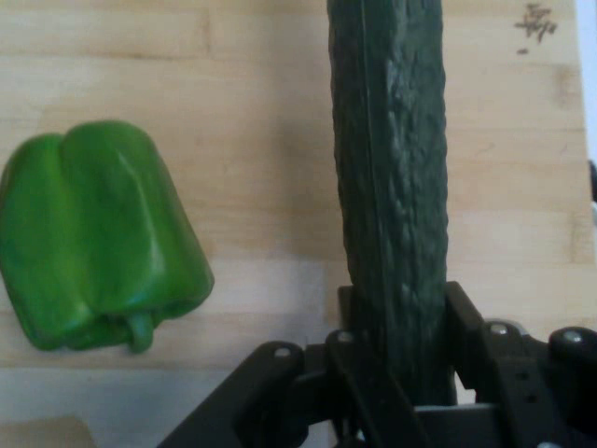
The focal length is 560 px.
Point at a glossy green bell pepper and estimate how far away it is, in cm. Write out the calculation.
Pixel: (98, 234)
Edges: (48, 134), (138, 353)
Span in pixels = sqrt((138 - 48)**2 + (353 - 134)**2) = 237 px
True span ~ 9.2 cm
Depth = focal length * true span / span in pixels = 560 * 9.2 / 237 = 21.7 cm
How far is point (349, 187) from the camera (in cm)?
15.9
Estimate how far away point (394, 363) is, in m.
0.155
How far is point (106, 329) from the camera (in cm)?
21.7
